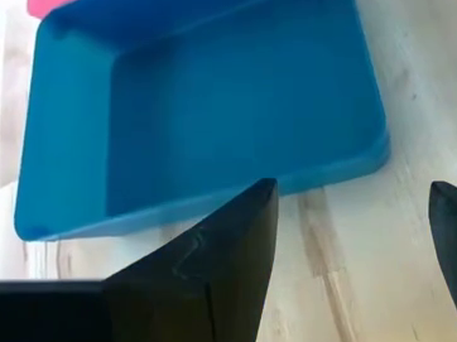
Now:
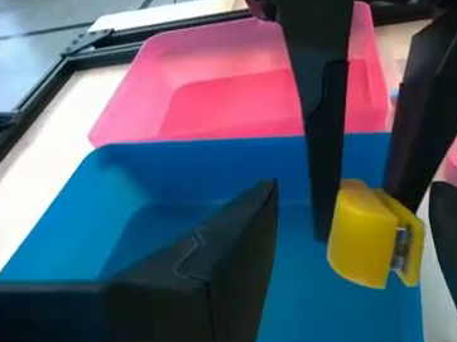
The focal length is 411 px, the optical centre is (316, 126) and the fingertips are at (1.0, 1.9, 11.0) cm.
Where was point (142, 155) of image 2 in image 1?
[90, 10]
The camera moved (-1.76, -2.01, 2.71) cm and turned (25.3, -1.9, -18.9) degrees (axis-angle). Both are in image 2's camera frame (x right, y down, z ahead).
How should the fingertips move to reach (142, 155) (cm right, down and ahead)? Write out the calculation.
Same point in image 1: (90, 10)
Lens distortion: small, but there's too little parallax to triangulate reliably
Depth ~ 32.9 cm
Right of the camera ~ -14.1 cm
Down from the camera ~ 2.4 cm
Offset = (right, down, depth) - fingertips = (-14.1, 2.4, 32.9) - (1.0, 1.9, 11.0) = (-15.1, 0.5, 21.9) cm
Between the fingers? no
